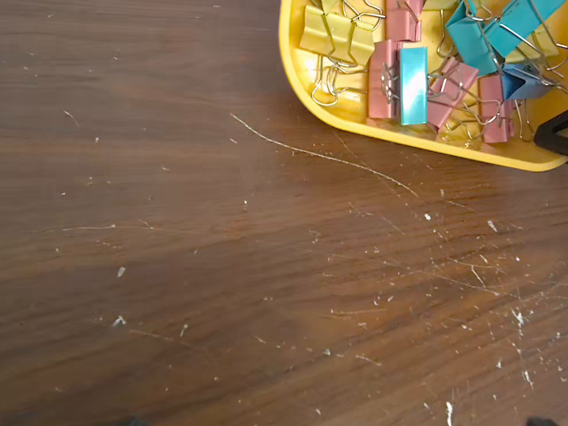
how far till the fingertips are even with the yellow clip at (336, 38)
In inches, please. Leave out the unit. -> 8.7
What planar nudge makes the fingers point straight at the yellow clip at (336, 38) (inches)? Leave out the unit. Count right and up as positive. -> 0.2, 2.5
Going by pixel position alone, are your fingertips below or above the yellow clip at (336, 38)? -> below
